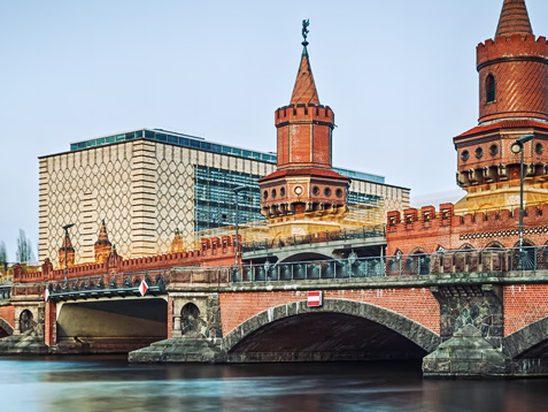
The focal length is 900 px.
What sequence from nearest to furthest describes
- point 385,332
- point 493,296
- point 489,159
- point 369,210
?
point 493,296 < point 385,332 < point 489,159 < point 369,210

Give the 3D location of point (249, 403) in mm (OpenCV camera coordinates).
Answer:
(-771, 6323, 28774)

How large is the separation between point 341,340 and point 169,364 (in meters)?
9.60

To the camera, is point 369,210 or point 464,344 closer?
point 464,344

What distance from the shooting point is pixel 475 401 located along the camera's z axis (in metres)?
26.9

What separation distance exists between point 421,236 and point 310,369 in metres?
15.0

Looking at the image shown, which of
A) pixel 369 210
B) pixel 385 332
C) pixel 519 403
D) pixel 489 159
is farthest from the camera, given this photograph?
pixel 369 210

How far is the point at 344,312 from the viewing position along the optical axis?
38.7 metres

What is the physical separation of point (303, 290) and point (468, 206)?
26962mm

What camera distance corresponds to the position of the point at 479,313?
3296 centimetres

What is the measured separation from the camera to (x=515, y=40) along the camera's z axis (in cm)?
6405

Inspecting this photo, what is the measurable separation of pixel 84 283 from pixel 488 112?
103 feet

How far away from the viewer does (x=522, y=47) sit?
64.0 m

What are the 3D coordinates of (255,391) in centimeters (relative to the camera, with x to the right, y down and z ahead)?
(-67, 676, 3270)

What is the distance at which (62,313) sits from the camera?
220 ft

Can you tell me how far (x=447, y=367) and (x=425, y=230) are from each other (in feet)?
75.5

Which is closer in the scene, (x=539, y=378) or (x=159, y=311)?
(x=539, y=378)

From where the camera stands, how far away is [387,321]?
1449 inches

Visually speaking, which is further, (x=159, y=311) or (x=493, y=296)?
(x=159, y=311)

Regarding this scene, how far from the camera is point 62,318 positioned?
2642 inches

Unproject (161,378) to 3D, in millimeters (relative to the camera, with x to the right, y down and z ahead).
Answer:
(-4992, 7632, 39971)

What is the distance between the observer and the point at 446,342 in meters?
33.9

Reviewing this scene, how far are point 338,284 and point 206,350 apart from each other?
11966mm
